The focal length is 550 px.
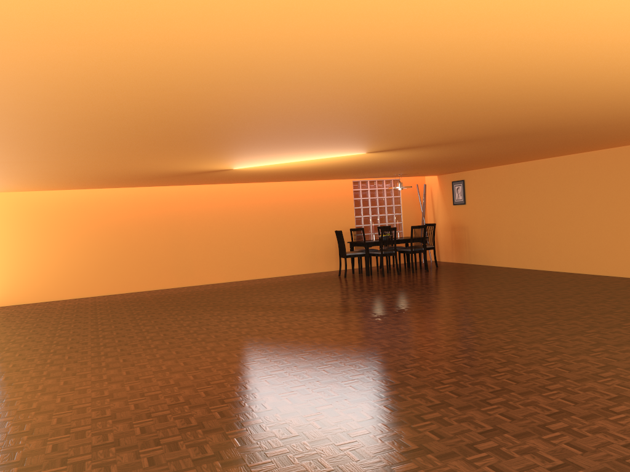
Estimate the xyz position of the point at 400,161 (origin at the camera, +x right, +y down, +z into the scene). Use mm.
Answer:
(1114, -977, 7133)

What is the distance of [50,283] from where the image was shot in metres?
8.61

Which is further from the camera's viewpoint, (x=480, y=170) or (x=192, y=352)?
(x=480, y=170)

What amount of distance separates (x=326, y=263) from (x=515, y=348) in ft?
21.4

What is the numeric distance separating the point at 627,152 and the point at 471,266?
3.36 meters

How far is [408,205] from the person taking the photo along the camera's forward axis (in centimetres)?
1110

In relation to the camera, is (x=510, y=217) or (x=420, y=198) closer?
(x=510, y=217)

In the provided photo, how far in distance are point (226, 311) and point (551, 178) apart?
5.21 m

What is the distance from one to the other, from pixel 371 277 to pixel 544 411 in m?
6.23

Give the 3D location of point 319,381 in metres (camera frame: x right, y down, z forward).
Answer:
(0.03, 0.94, 3.53)

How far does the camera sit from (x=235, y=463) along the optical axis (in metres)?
2.41

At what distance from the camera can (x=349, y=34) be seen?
1964 mm

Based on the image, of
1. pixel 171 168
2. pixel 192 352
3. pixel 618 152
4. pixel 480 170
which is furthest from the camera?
pixel 480 170

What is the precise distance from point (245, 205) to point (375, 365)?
21.0 ft

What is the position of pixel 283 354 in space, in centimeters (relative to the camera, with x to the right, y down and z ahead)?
(-24, 93, 427)

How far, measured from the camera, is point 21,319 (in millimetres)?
6912

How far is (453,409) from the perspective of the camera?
289 centimetres

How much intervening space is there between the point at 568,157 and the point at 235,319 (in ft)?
17.5

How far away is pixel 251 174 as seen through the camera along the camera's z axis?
25.4 ft

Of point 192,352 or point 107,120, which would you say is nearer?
point 107,120

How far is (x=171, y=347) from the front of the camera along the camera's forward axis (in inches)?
189

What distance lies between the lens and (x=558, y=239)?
8152 mm

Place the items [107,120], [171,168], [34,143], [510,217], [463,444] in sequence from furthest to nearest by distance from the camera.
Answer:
[510,217] > [171,168] > [34,143] > [107,120] > [463,444]
